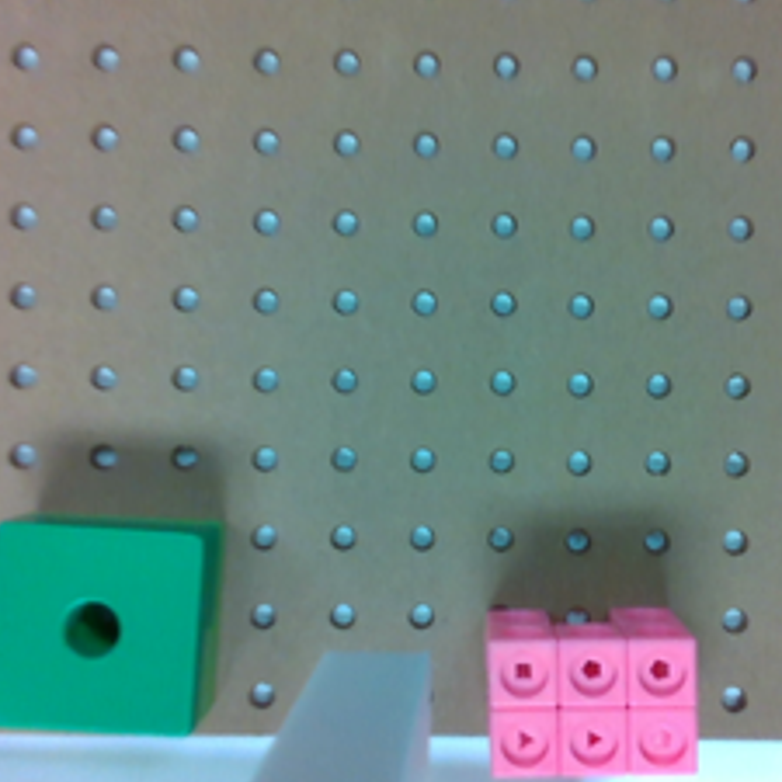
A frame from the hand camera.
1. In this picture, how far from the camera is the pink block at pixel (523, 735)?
About 30.4 cm
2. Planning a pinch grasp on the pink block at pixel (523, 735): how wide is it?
About 1.9 cm
